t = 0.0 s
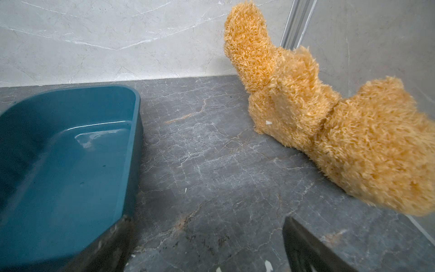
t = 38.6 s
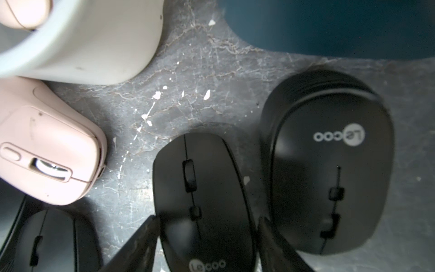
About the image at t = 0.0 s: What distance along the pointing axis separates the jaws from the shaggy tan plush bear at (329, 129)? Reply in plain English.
The shaggy tan plush bear at (329, 129): 3.8 inches.
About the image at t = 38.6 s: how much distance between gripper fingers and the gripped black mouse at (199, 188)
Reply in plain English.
1.0 inches, roughly.
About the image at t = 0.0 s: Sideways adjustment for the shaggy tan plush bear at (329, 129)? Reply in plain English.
My estimate is 5.3 inches to the right.
